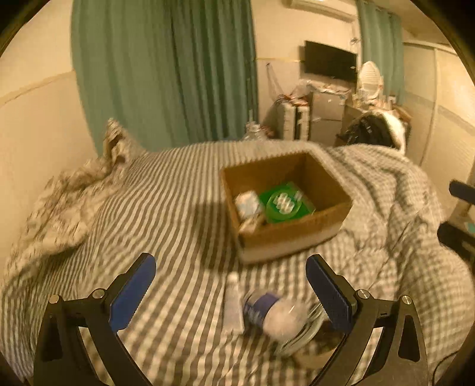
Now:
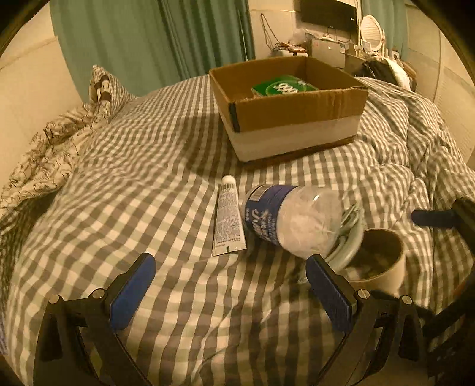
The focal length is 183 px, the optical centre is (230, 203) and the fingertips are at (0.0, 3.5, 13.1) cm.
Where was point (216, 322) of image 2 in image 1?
[224, 373]
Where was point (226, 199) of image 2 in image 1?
[231, 296]
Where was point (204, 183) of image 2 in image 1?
[215, 281]
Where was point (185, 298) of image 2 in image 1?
[207, 360]
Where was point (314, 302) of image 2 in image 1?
[284, 363]
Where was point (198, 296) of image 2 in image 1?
[215, 359]
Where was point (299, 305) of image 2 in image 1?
[274, 364]
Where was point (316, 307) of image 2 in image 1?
[284, 366]
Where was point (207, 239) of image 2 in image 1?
[218, 323]
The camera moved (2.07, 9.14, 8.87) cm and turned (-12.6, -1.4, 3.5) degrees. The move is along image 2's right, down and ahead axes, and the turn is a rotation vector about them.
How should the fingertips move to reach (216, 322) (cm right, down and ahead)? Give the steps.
Match in image 1: (224, 373)
Lens distortion: too large to triangulate
Depth by eye ≈ 11.9 cm
Right of the camera ≈ -1.1 cm
Down from the camera ≈ 9.1 cm
Offset = (right, down, depth) - fingertips = (-1.1, 9.1, 11.9) - (0.0, 3.5, 13.1) = (-1.1, 5.6, -1.2) cm
Is that point where the fingertips would close? no
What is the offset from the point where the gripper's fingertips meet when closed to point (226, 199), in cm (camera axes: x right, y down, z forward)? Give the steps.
Match in image 1: (231, 296)
Lens distortion: too large to triangulate
Depth by eye ≈ 21.3 cm
Right of the camera = (x - centre x) * depth / focal length = (226 - 230) * 21.3 / 183 = -0.5 cm
Down from the camera = (y - centre y) * depth / focal length = (199 - 203) * 21.3 / 183 = -0.5 cm
Offset = (right, down, depth) - fingertips = (-0.5, -0.5, 21.3) - (0.0, 3.5, 13.1) = (-0.5, -4.0, 8.2) cm
Is that point where the fingertips would close? no
